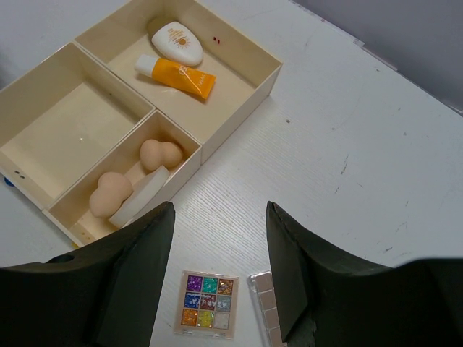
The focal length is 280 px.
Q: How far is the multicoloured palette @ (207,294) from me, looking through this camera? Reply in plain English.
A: The camera is 34.2cm from the multicoloured palette @ (207,294).
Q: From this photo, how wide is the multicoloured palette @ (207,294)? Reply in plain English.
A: Roughly 6.8cm.
